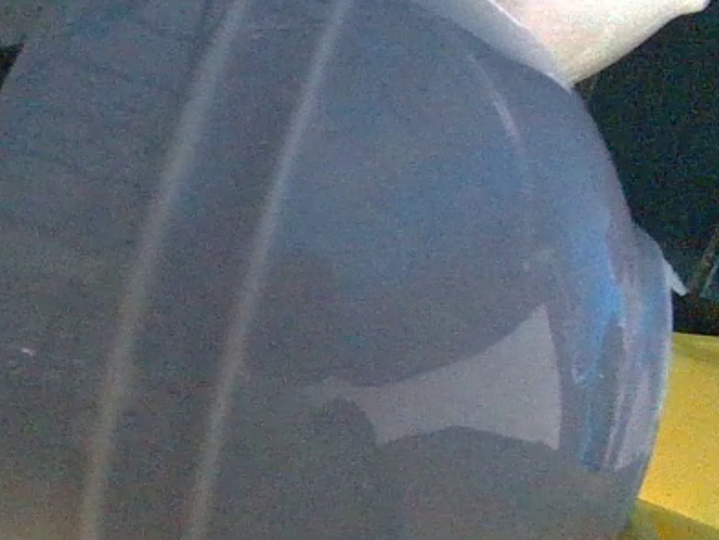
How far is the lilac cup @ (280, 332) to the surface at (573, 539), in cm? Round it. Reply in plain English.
As the crow flies, the lilac cup @ (280, 332) to the surface at (573, 539) is 4 centimetres.

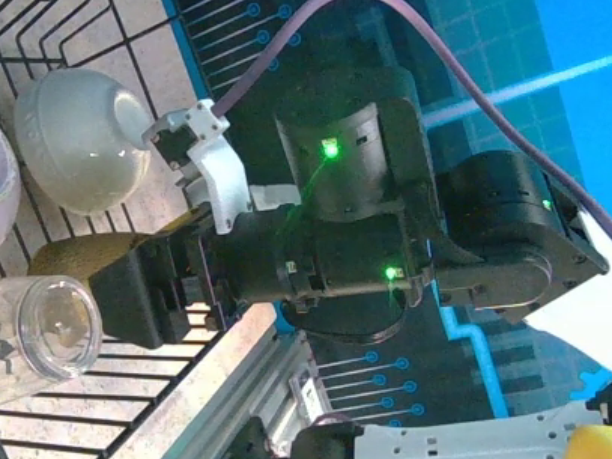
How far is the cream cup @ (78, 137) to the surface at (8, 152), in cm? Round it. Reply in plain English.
As the crow flies, the cream cup @ (78, 137) to the surface at (8, 152) is 9 centimetres.

